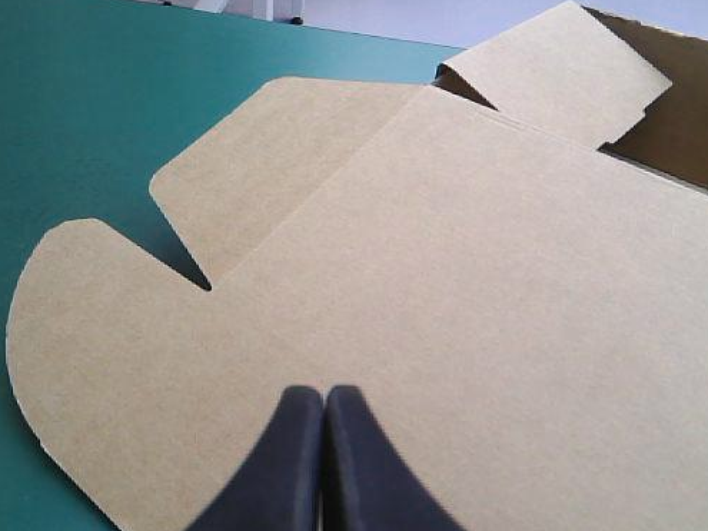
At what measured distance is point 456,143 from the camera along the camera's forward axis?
1.254ft

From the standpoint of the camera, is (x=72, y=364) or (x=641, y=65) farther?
(x=641, y=65)

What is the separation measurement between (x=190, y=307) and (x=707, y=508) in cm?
22.5

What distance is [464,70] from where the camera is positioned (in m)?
0.421

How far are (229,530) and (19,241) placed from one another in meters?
0.375

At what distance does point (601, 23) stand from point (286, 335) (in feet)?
1.197

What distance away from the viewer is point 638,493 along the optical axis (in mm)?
271

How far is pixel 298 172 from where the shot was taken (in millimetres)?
383

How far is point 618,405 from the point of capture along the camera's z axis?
11.46 inches

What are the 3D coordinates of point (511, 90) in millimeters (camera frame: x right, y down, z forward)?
(94, -105, 428)

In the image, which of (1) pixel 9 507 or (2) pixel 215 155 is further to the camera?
(2) pixel 215 155

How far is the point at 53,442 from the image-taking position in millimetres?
303

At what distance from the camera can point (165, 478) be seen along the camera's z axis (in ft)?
0.957

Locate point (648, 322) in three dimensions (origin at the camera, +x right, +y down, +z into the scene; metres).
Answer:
(0.125, 0.024, 0.312)

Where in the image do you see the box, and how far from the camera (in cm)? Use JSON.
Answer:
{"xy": [459, 268], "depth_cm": 33.5}

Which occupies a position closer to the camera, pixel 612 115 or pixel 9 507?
pixel 9 507

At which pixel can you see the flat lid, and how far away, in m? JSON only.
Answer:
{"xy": [288, 312], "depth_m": 0.328}

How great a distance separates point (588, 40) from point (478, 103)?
14.2 centimetres

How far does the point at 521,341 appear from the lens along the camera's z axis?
1.016ft
